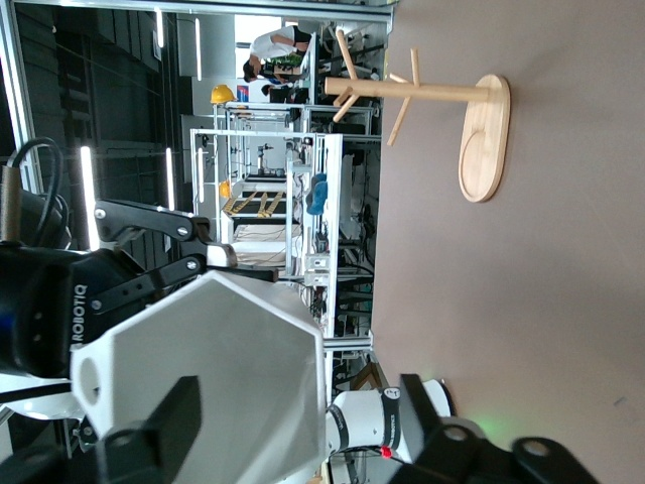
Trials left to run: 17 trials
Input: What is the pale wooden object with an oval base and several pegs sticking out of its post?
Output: A mug tree
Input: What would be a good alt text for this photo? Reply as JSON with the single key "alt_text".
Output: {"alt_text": "Sideways view from a robot's wrist of a wooden peg stand on a brown tabletop, with a lab workspace behind it"}
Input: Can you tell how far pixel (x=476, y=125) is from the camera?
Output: about 28.3 in
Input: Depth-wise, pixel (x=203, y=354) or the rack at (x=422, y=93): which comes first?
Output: pixel (x=203, y=354)
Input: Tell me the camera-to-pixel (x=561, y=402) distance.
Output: about 20.1 in
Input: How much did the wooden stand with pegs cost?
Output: The photo can't show what the stand cost.
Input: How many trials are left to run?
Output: 17 trials
